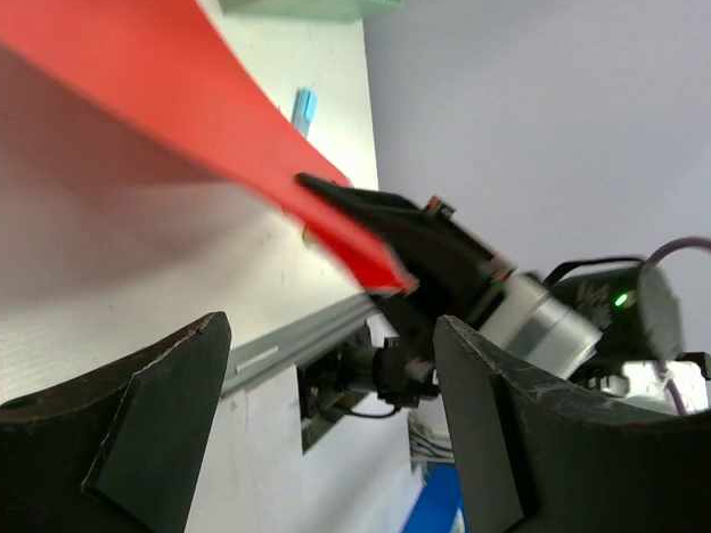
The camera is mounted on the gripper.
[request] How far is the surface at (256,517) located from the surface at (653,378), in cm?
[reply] Straight line: 40.8 cm.
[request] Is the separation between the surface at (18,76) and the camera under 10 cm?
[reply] no
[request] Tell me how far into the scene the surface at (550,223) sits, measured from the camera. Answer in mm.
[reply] The depth is 751 mm.
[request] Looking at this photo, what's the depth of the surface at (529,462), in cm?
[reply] 7.3 cm, roughly.
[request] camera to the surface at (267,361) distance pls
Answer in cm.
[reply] It's about 48.8 cm away.
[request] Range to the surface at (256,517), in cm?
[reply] 46.3 cm, roughly.
